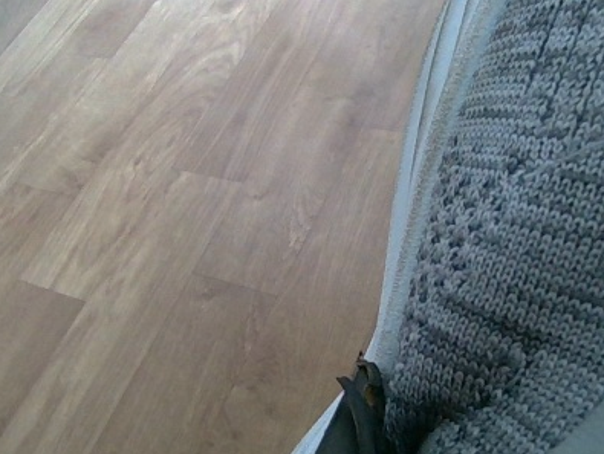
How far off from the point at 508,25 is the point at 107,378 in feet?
2.11

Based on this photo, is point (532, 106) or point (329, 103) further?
point (329, 103)

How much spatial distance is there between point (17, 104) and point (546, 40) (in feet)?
3.40

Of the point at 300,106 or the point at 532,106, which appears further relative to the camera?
the point at 300,106

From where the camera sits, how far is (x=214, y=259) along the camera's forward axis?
0.70 meters

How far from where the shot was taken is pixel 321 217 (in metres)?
0.69

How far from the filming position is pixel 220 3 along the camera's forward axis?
0.99 metres

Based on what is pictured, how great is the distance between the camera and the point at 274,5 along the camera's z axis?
3.122 feet

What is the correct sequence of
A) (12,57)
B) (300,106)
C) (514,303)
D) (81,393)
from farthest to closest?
(12,57), (300,106), (81,393), (514,303)

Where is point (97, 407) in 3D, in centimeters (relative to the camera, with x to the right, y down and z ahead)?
(-21.3, 18.9, 64.1)

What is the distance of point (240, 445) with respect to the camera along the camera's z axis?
57.3 centimetres

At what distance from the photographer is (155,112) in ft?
2.88

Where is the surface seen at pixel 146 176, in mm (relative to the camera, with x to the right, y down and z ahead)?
(-202, -65, 809)

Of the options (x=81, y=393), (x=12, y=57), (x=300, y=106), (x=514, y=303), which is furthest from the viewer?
(x=12, y=57)

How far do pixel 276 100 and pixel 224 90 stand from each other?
0.09 m

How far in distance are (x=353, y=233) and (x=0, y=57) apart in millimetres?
768

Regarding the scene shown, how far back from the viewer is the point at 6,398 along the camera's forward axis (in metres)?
0.68

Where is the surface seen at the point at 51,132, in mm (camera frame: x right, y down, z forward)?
(-367, -138, 919)

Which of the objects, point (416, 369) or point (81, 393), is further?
point (81, 393)

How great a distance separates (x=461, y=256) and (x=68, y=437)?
0.65m

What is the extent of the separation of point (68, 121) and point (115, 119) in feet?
0.27

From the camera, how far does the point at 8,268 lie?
0.79m

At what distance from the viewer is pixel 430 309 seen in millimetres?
79
